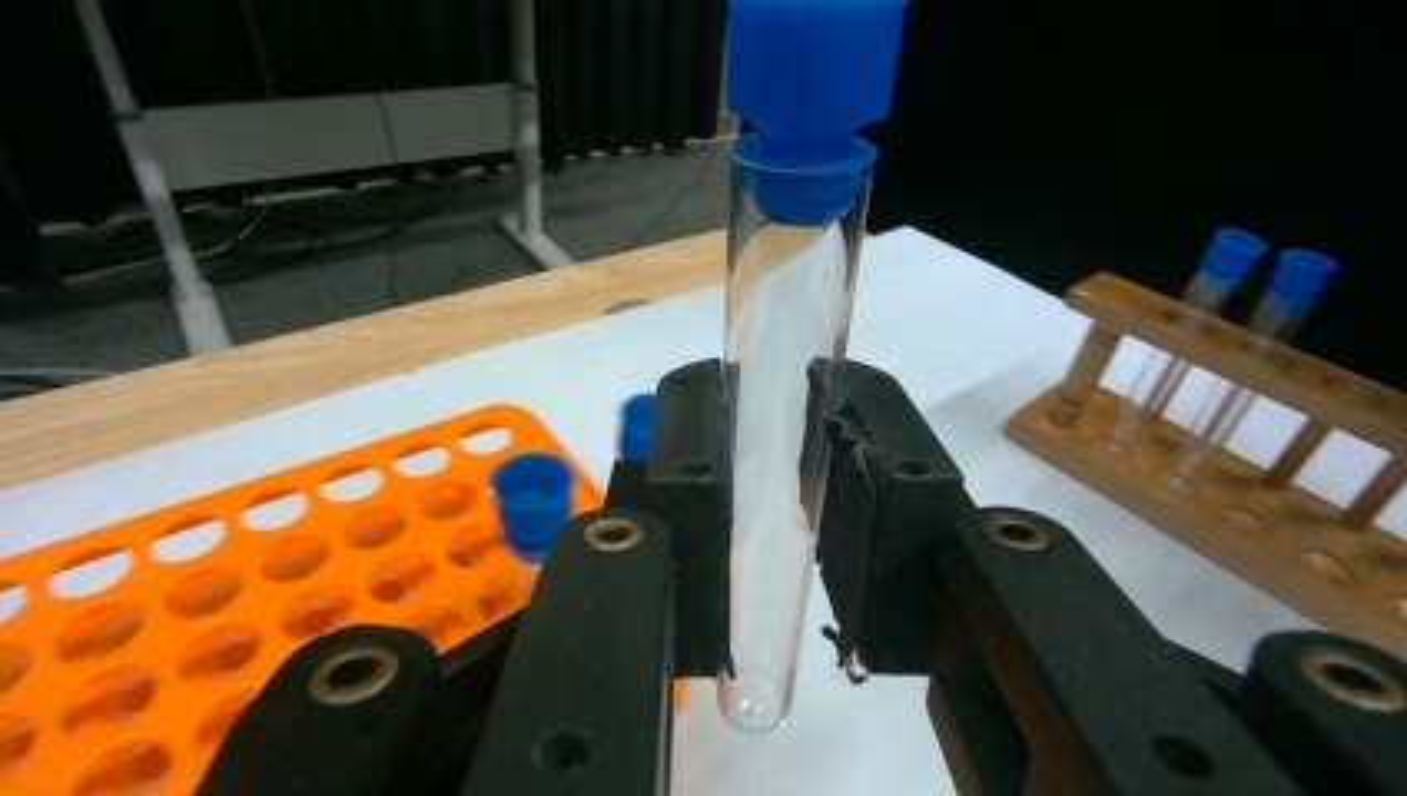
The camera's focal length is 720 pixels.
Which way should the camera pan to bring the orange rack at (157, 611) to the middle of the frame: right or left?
left

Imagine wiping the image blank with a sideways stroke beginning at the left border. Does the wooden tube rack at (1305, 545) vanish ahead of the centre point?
no

